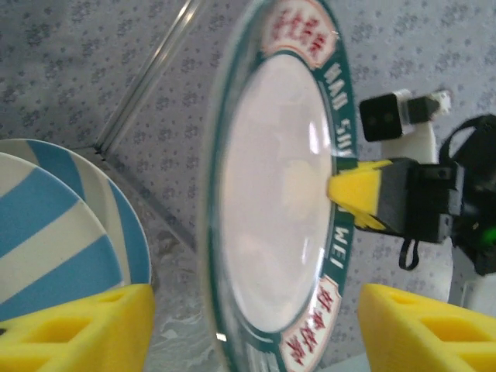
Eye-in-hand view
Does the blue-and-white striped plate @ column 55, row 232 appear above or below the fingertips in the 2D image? above
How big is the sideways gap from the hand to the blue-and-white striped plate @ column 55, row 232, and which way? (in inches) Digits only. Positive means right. -5.7
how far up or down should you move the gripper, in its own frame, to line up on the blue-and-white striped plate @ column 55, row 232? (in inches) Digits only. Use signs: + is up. -2.0
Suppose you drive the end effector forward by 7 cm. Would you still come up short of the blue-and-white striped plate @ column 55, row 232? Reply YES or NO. YES
